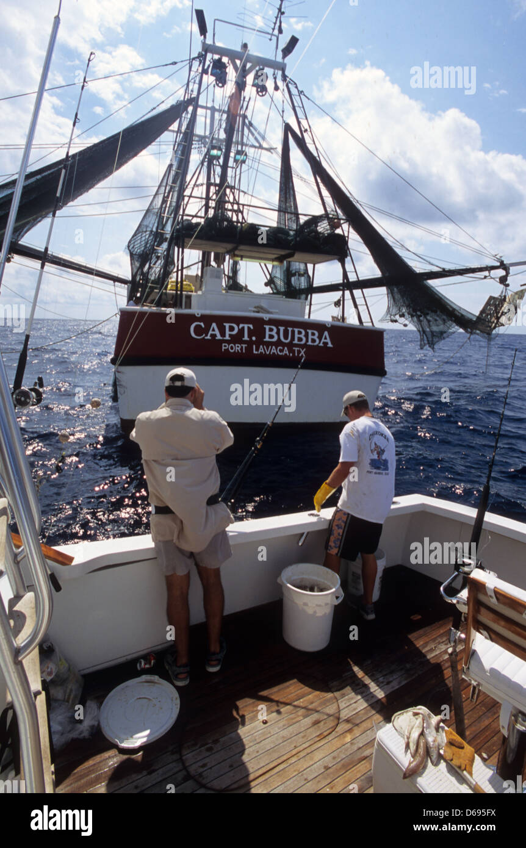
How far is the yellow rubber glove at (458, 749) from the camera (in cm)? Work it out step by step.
Edge pixels: (445, 728), (471, 776)
Physical span: about 21.9 cm
Span in pixels = sqrt((471 - 445)^2 + (776 - 728)^2) = 55 px
Focal length: about 410 px
Depth = focal length * physical span / span in pixels = 410 * 21.9 / 55 = 163.3 cm
